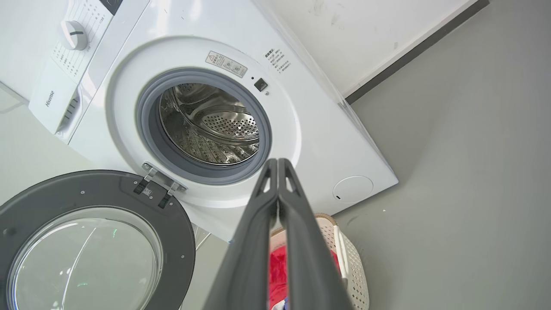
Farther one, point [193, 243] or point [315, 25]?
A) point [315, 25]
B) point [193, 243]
A
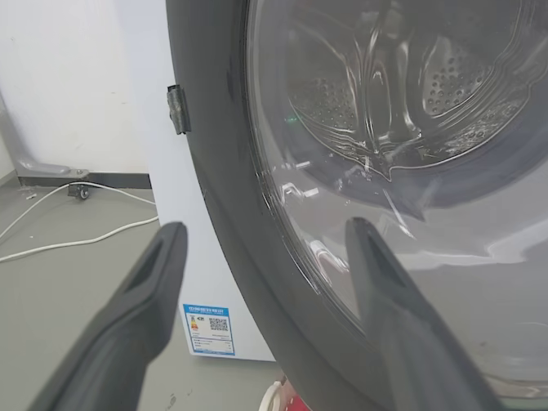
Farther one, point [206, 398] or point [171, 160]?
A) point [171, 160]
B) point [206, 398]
B
